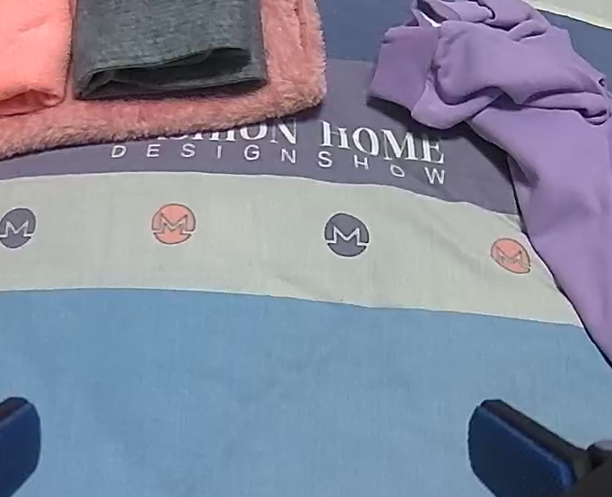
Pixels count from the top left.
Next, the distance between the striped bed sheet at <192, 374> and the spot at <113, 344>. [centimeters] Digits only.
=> 6.8
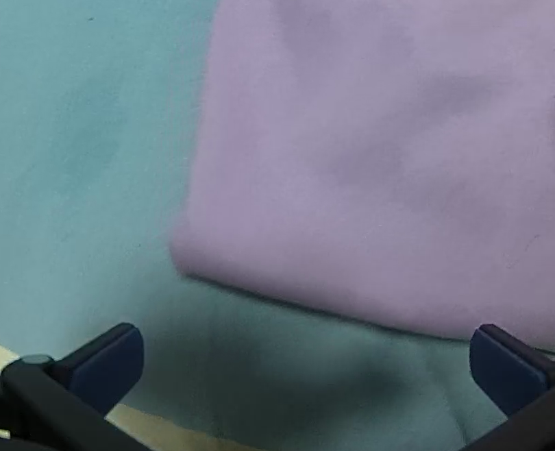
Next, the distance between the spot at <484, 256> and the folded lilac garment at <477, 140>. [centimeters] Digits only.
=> 5.7
